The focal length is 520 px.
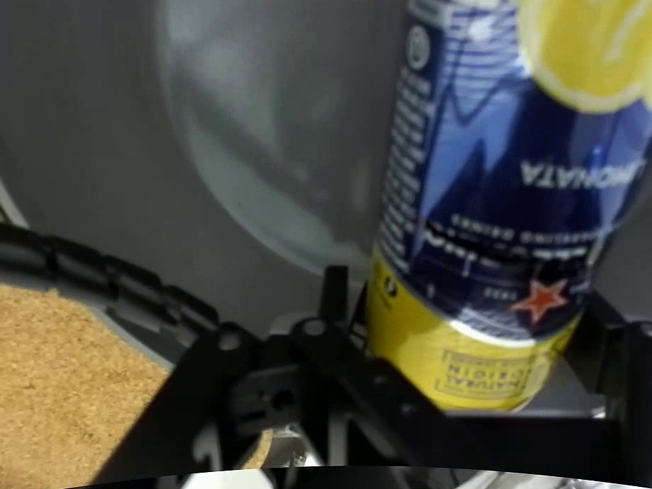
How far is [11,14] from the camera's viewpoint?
0.11m

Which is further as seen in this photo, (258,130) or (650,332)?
(258,130)

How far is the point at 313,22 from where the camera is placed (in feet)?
0.45

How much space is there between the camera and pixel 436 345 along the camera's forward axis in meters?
0.12

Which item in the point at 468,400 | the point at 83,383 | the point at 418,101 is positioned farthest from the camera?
the point at 83,383

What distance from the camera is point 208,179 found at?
16.3 cm

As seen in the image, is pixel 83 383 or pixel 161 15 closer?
pixel 161 15

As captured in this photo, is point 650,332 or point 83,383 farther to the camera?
point 83,383

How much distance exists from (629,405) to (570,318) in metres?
0.03

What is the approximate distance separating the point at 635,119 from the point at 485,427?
2.35 inches

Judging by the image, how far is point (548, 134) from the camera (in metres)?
0.09

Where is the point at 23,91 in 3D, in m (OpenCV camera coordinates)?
(-0.065, -0.033, 0.116)

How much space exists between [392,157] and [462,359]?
1.99 inches

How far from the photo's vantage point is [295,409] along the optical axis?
11.9cm

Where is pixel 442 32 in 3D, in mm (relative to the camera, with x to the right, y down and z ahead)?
(20, -37, 90)

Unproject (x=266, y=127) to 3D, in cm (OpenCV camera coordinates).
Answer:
(-1.7, -3.5, 15.5)

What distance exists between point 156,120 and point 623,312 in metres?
0.15

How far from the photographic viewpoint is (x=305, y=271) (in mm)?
182

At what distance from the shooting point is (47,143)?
4.89 inches

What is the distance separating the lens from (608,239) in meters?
0.11

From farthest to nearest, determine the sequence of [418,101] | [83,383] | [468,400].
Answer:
1. [83,383]
2. [468,400]
3. [418,101]

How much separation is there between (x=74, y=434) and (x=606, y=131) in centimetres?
24.5
